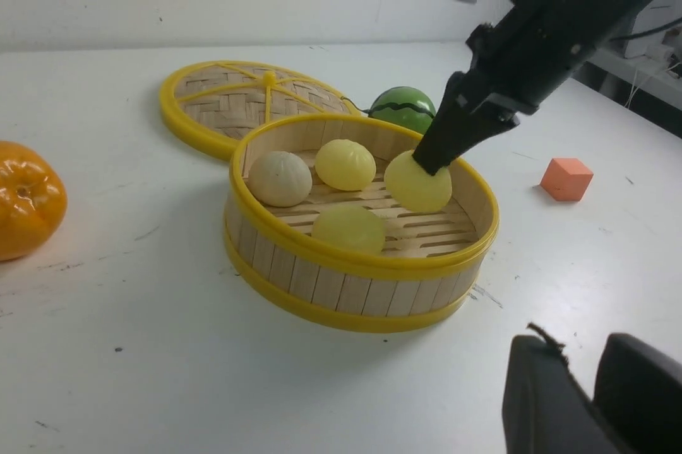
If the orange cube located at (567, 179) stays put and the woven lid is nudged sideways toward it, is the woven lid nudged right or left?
right
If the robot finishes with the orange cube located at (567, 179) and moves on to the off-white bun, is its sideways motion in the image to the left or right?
left
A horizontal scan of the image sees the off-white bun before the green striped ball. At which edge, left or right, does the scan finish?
right
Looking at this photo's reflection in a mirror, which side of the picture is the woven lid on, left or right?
right
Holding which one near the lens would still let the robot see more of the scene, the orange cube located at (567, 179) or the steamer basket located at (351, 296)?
the orange cube
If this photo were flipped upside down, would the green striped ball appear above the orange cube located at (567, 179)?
no
